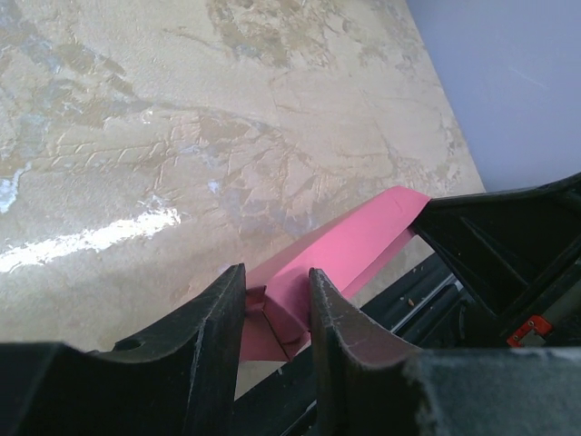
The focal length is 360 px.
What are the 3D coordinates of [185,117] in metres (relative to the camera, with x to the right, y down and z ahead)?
(-0.071, -0.067, 0.228)

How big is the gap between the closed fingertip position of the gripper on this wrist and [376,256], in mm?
49

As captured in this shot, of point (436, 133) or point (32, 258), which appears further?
point (436, 133)

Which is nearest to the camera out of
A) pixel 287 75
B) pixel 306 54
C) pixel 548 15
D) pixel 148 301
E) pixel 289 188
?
pixel 148 301

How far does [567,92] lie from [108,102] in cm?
54.4

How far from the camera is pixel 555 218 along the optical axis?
15.4cm

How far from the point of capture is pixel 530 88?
48.8 cm

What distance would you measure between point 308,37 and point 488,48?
329mm

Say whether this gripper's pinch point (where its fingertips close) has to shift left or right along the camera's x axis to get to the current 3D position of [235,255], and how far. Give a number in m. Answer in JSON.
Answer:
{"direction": "left", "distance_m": 0.030}

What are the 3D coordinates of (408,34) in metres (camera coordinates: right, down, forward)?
(0.159, -0.263, 0.494)

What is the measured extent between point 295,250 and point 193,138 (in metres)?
0.116

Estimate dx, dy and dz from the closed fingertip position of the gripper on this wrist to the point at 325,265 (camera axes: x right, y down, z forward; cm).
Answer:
(2.1, -0.5, 0.4)

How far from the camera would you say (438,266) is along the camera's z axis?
0.406 m

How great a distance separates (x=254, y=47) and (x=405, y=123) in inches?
8.15

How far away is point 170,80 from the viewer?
0.228 metres

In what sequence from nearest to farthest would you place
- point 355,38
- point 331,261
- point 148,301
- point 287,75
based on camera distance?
point 331,261 → point 148,301 → point 287,75 → point 355,38

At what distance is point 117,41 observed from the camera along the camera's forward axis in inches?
8.35

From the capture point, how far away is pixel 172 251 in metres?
0.198

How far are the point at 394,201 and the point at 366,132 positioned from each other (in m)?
0.188

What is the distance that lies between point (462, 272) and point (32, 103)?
237 millimetres

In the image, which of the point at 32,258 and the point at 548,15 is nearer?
the point at 32,258

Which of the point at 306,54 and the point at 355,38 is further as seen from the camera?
the point at 355,38

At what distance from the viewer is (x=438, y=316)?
1.114 ft

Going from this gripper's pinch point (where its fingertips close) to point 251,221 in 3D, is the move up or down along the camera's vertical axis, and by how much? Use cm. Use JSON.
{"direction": "up", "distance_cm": 2.4}

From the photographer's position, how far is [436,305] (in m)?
0.346

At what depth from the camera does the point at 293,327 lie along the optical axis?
135 mm

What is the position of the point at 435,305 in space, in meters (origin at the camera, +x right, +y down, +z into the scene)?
(0.136, 0.083, 0.346)
